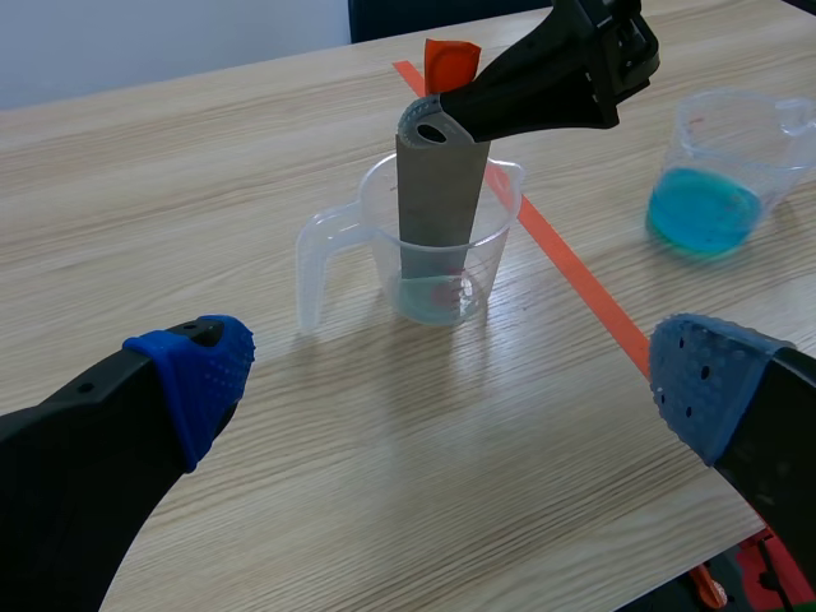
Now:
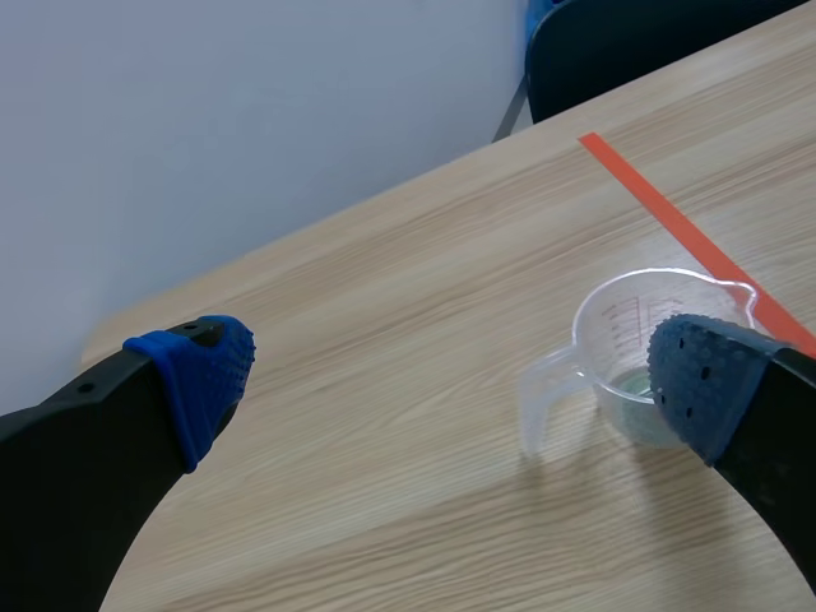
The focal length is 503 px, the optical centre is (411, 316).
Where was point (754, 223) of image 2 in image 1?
[531, 154]
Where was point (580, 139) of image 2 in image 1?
[394, 64]
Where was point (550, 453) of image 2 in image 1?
[327, 333]
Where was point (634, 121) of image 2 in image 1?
hidden
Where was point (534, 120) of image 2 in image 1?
[352, 40]
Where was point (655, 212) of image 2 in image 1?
hidden
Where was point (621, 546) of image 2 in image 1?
[387, 414]
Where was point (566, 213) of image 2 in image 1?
[372, 124]
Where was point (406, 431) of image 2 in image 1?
[169, 312]
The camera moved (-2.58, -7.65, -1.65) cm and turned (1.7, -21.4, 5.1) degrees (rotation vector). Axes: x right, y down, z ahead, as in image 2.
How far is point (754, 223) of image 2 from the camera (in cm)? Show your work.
Same point in image 1: (531, 154)
Lens distortion: small
Corrected for the turn = (531, 154) rotated by (-1.7, 21.4, -5.1) degrees = (739, 123)
Parallax in y = 123 - 223 = -100 px
Pixels from centre = 123 - 316 = -193 px
Depth = (focal length × move down - pixels from centre × move ahead) / parallax = (503 × (-7.65) - (-193) × (-1.65)) / (-100) = (-3847.95 - 318.45) / (-100) = -4166.4 / (-100) = 41.7 cm
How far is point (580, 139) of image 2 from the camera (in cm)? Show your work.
Same point in image 1: (394, 64)
Lens distortion: small
Corrected for the turn = (394, 64) rotated by (-1.7, 21.4, -5.1) degrees = (564, 64)
Parallax in y = 64 - 139 = -75 px
Pixels from centre = 64 - 316 = -252 px
Depth = (focal length × move down - pixels from centre × move ahead) / parallax = (503 × (-7.65) - (-252) × (-1.65)) / (-75) = (-3847.95 - 415.8) / (-75) = -4263.75 / (-75) = 56.9 cm
